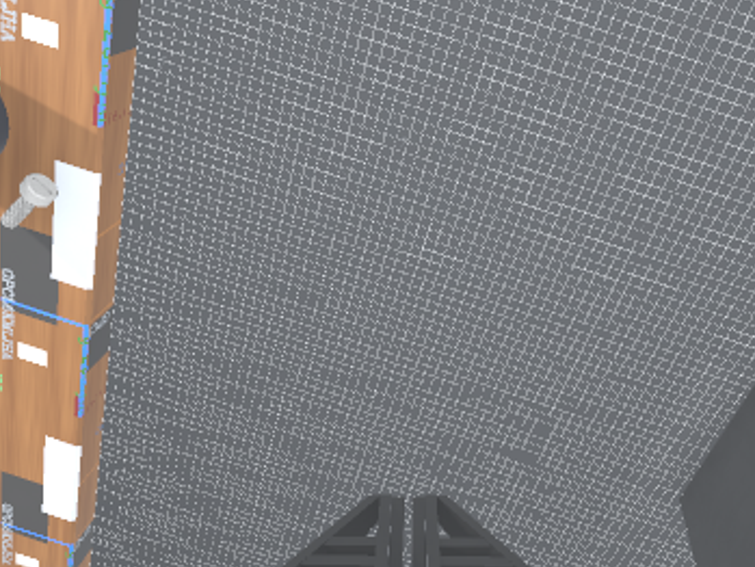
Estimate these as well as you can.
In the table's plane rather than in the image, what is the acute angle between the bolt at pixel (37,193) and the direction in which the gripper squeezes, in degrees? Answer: 41
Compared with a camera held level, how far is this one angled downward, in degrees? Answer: 59
